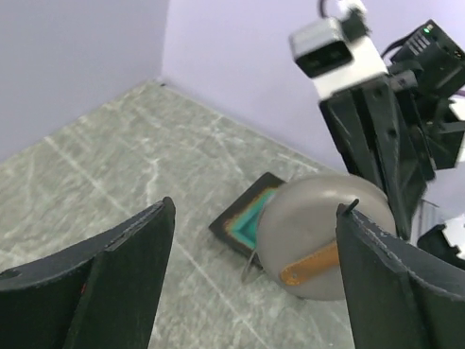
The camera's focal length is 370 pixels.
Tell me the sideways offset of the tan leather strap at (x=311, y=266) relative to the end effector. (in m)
0.036 m to the right to line up with the tan leather strap at (x=311, y=266).
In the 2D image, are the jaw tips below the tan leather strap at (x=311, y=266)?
No.
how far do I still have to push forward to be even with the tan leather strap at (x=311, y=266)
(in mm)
Close to 32 mm.
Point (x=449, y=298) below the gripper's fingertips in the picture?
Yes.
